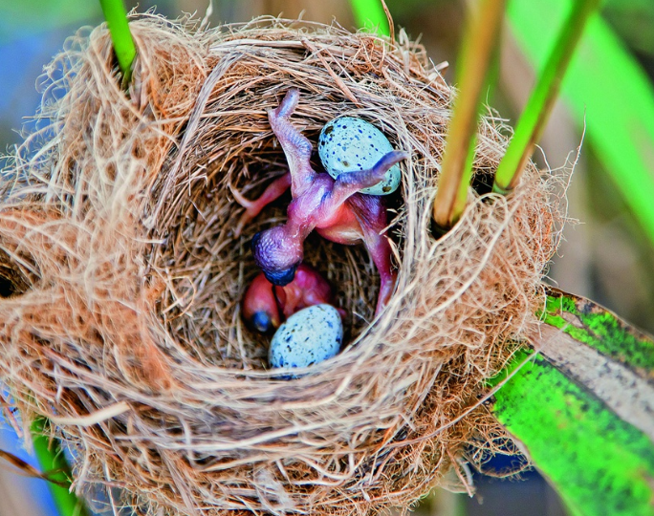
Question: Planning a pinch grasp: is the speckled blue egg at [357, 151] narrower than the 2.2 centimetres finger gap? Reply YES or NO.
Answer: YES

Question: what length is the speckled blue egg at [357, 151]
Use centimetres.
Answer: about 1.6 centimetres

